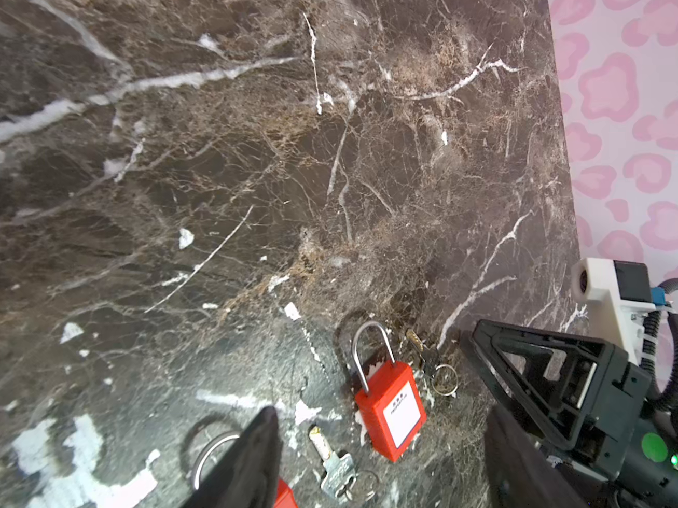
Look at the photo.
To aim at the silver key at (339,465), where should the TCP go, across and up or down? Answer in a sentence. Answer: In the plane normal to the approach direction, the tool must move to align with the silver key at (339,465) by 0.9 inches left and 5.5 inches down.
How far away from the fingertips is the padlock at (388,398)? Answer in a sentence. Answer: The Euclidean distance from the gripper fingertips to the padlock at (388,398) is 5.6 inches.
How far does the hand need to go straight ahead to be even with the silver key at (339,465)? Answer in a sentence. Answer: Depth-wise, along the approach, the silver key at (339,465) lies in front of the fingers by 2.9 inches.
